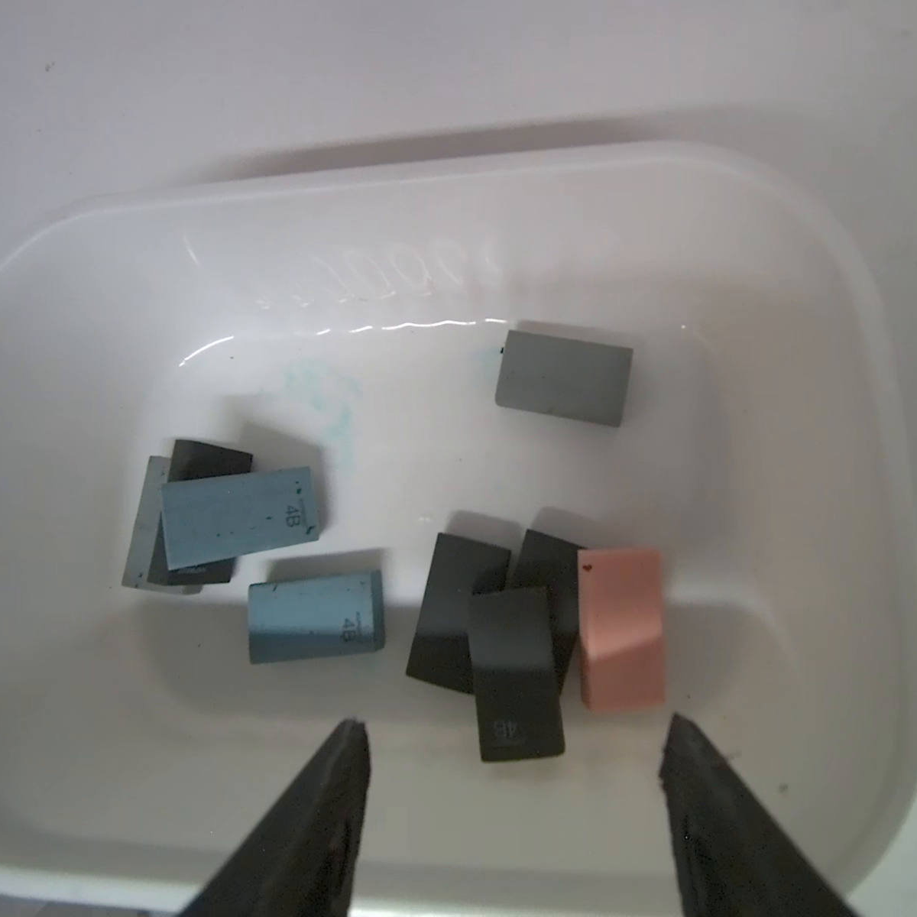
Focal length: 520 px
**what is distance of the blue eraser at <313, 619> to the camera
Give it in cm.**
17.4 centimeters

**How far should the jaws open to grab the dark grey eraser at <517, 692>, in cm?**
2.5 centimeters

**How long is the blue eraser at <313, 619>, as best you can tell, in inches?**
1.9 inches

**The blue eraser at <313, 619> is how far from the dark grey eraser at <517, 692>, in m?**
0.073 meters

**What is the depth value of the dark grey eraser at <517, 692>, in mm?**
158 millimeters

